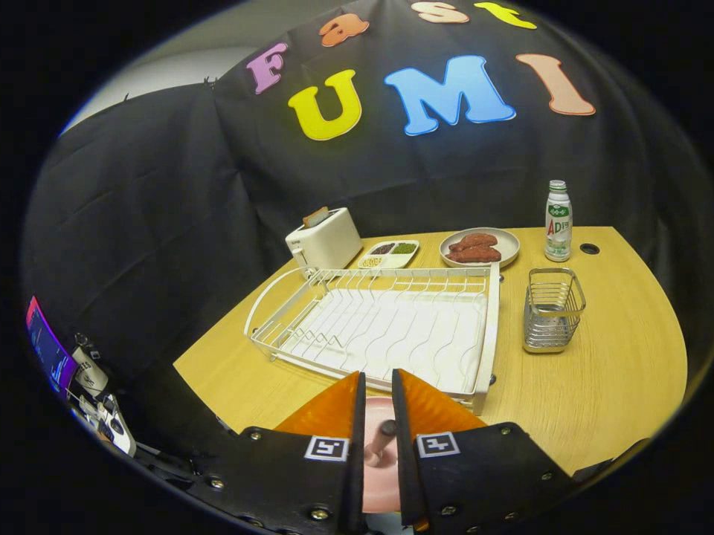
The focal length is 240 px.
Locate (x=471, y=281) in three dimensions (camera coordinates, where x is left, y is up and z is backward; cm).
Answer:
(-22.7, -3.0, -44.8)

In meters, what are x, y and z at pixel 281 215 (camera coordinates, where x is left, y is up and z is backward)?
(0.348, 0.275, -1.058)

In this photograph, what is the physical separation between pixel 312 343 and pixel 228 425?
24.3 cm

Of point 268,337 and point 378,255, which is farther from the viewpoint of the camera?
point 378,255

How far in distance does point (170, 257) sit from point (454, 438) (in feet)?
3.676

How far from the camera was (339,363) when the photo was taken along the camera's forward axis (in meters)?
0.354

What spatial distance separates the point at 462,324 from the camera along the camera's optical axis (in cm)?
33.9

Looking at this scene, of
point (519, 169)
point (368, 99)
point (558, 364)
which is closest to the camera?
point (558, 364)

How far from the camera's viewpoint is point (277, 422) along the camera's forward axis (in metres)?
0.279

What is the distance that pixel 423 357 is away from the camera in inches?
12.17

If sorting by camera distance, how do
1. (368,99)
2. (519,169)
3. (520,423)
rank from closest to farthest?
(520,423)
(519,169)
(368,99)

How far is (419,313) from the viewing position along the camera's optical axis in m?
0.402

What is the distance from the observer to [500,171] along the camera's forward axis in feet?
1.910

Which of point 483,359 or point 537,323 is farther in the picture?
point 537,323

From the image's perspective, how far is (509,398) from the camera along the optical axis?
0.673 ft

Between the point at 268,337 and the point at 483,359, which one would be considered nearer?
the point at 483,359

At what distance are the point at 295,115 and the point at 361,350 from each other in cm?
96.4

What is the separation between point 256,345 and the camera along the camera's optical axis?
0.459m

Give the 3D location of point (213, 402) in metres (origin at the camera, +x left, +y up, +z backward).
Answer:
(0.289, -0.294, -0.342)

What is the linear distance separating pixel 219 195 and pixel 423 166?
0.892 m

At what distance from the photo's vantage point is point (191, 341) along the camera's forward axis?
85.4cm

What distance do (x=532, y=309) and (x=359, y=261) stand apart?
0.519 m

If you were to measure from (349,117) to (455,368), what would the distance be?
2.887ft
